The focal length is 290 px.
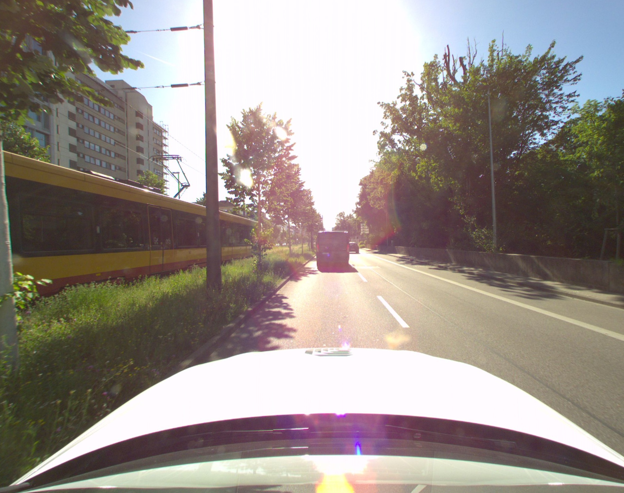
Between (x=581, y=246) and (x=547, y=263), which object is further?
(x=581, y=246)

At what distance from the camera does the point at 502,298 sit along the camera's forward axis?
23.7 ft

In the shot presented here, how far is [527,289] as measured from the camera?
8453 millimetres

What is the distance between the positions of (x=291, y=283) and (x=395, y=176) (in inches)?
671

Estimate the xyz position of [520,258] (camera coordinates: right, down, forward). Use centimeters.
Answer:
(806, 45, 1070)

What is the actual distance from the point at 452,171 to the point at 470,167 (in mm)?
933

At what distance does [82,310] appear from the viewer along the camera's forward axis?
5325 mm

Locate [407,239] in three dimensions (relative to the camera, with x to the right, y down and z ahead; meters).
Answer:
(10.25, -0.74, 30.12)

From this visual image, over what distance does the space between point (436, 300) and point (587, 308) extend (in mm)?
3079

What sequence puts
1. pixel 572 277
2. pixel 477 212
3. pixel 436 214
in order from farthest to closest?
pixel 436 214 → pixel 477 212 → pixel 572 277

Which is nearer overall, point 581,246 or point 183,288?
point 183,288

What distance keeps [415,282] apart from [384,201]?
26617 mm

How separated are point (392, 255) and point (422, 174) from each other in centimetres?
848

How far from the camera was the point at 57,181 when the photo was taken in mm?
6923

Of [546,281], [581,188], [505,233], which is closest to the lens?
[546,281]

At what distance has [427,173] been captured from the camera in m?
26.0

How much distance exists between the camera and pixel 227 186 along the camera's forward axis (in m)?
12.7

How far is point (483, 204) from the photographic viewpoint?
51.1 ft

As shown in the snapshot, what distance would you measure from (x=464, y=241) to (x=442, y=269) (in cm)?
329

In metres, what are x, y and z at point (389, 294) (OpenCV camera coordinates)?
(2.24, 1.36, 8.22)

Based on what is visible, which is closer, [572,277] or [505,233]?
[572,277]

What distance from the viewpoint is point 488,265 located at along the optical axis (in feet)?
43.0

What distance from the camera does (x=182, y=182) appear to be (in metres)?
14.9
